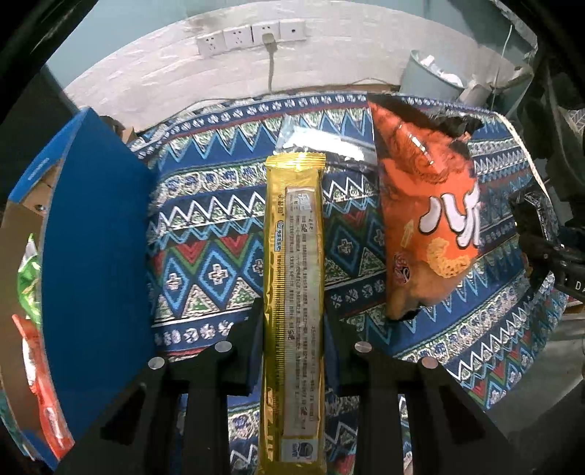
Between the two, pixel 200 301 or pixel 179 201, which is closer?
pixel 200 301

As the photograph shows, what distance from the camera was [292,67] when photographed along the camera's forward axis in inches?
23.77

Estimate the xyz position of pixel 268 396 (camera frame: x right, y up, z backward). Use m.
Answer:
(-0.011, -0.072, -0.089)

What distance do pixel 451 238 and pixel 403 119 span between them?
7.5 cm

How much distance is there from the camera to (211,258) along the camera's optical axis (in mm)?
166

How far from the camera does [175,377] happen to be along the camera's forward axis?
0.203 ft

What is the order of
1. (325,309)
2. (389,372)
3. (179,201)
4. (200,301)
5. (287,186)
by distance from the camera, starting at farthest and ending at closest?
(179,201) → (200,301) → (287,186) → (325,309) → (389,372)

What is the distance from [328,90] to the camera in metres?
0.73

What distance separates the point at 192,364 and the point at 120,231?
129 mm

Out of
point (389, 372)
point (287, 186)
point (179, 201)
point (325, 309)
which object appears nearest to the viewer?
point (389, 372)

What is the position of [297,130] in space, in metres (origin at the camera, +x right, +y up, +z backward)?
(0.006, 0.106, -0.186)

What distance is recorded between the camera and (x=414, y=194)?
0.12 metres

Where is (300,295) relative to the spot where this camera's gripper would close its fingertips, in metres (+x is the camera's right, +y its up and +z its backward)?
(0.005, 0.011, 0.025)

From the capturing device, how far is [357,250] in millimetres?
187

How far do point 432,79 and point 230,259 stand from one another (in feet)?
2.58

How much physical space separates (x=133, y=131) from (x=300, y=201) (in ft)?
2.84

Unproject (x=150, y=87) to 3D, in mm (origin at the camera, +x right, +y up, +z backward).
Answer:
(-477, 538, -503)

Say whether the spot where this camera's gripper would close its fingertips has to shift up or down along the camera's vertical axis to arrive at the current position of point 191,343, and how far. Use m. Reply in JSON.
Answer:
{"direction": "down", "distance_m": 0.037}

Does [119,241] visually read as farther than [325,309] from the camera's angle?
Yes

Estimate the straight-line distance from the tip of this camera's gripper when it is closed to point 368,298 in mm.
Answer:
78

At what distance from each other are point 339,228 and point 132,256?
177mm

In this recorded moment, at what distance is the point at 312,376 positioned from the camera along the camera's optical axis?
0.306ft

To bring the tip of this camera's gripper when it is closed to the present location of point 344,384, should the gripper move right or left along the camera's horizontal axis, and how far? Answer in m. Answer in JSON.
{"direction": "right", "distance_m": 0.018}

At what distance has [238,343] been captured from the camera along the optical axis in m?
0.08

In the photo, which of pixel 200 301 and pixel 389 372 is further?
pixel 200 301

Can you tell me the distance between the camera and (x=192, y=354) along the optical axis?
139mm

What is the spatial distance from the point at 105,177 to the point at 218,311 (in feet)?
0.45
